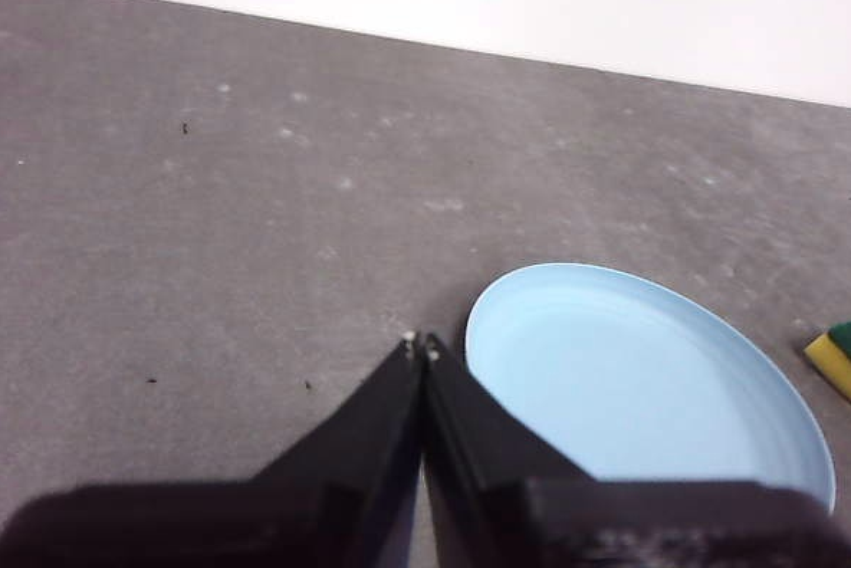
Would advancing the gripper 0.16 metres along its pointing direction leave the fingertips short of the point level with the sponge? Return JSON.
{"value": true}
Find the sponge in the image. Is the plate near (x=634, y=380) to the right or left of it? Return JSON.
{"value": "left"}
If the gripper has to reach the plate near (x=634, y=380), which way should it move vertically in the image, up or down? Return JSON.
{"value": "down"}
